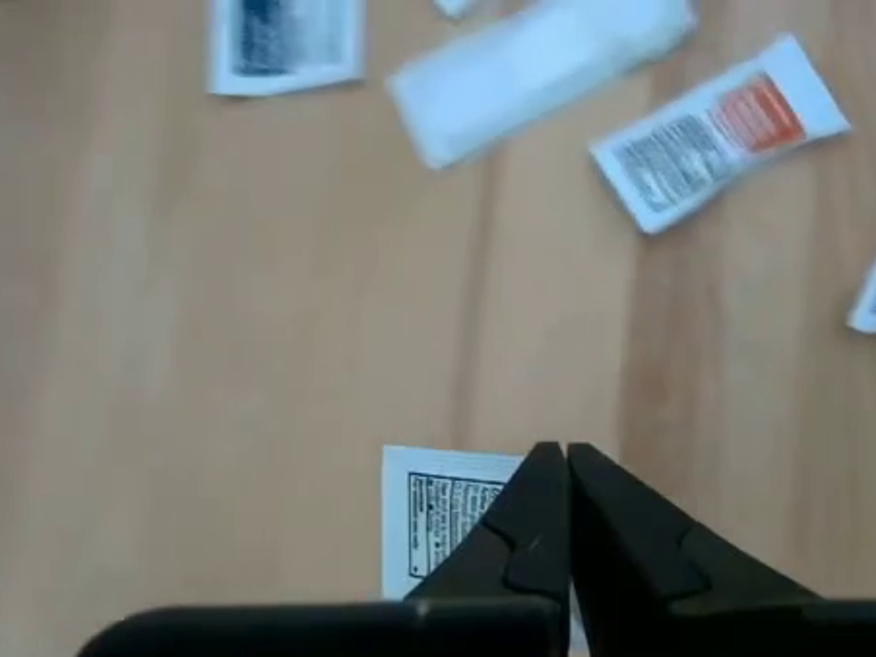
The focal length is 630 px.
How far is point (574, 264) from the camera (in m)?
0.177
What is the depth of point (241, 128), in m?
0.200
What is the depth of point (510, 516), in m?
0.077
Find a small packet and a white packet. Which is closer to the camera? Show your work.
Small packet: at (287, 41), depth ≈ 20.0 cm
White packet: at (756, 113), depth ≈ 17.2 cm
Compare the depths: 17.2 < 20.0
Closer to the camera: white packet
